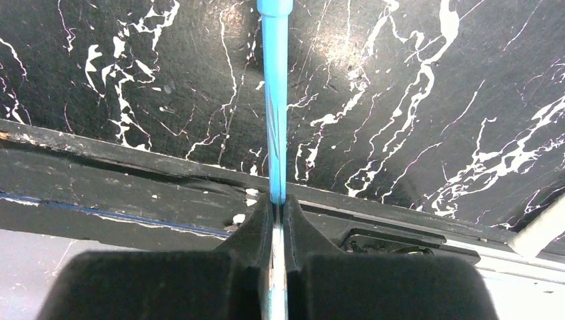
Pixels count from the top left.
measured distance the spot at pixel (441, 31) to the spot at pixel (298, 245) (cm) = 19
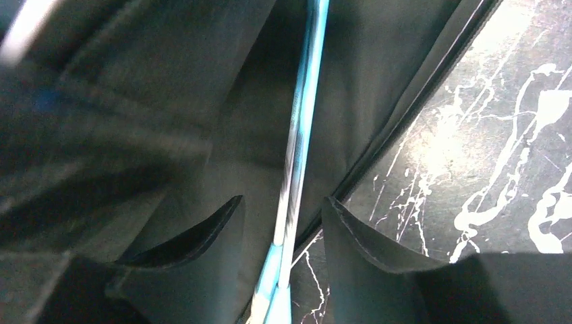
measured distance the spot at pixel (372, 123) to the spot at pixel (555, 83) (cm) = 9
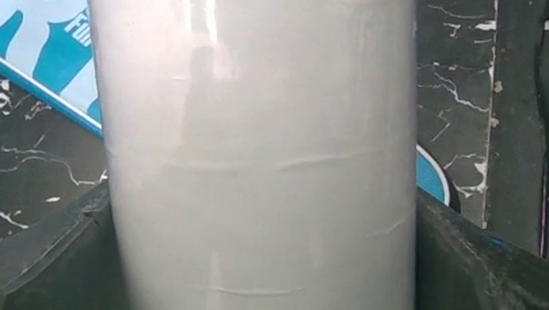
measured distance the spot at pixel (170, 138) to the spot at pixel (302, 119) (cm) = 2
